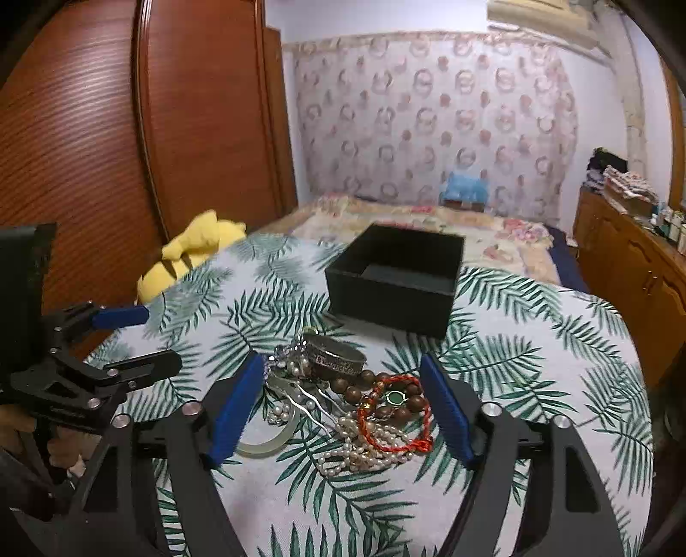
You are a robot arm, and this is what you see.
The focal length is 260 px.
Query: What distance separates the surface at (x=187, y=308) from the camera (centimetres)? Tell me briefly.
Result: Around 32.9 cm.
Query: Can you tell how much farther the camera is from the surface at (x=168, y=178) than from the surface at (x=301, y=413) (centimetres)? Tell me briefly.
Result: The surface at (x=168, y=178) is 57.9 cm farther back.
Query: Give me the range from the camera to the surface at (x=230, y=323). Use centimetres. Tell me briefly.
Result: That's 29.6 cm.
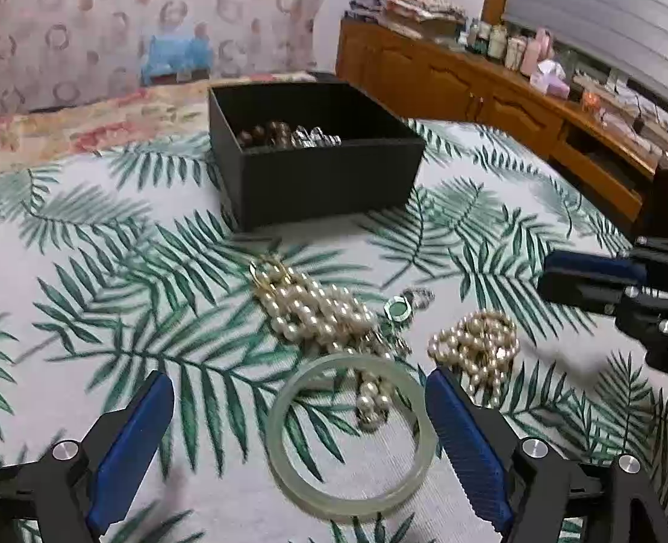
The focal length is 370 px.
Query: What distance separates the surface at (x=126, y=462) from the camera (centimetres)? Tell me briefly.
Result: Around 7.0 cm.
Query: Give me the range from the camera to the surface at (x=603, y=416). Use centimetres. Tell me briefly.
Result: That's 17.0 cm.
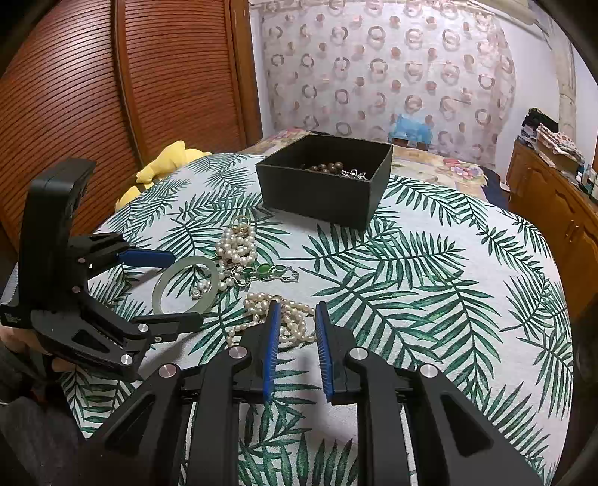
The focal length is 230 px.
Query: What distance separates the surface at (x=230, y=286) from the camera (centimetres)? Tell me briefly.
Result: Around 19.2 cm.
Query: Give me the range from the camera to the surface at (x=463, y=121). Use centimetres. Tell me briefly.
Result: That's 130.5 cm.
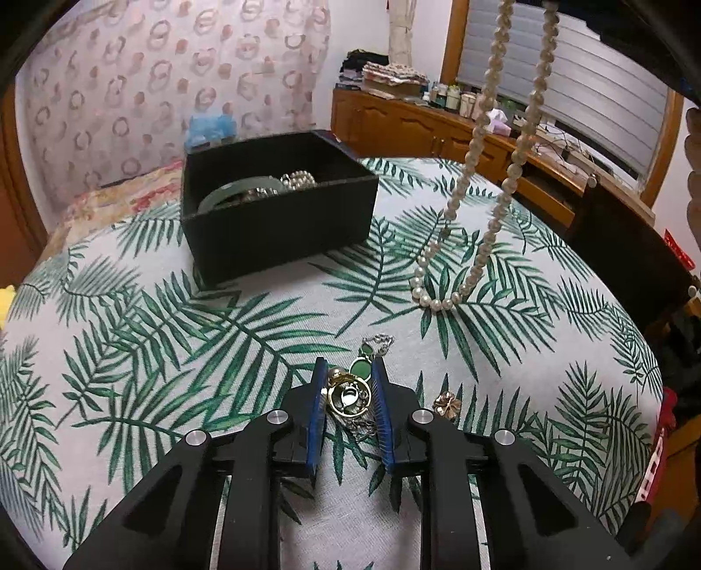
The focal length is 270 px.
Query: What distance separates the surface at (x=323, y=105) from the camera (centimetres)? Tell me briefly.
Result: Around 175.1 cm.
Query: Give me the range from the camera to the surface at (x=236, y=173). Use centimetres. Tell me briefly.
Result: That's 22.3 cm.
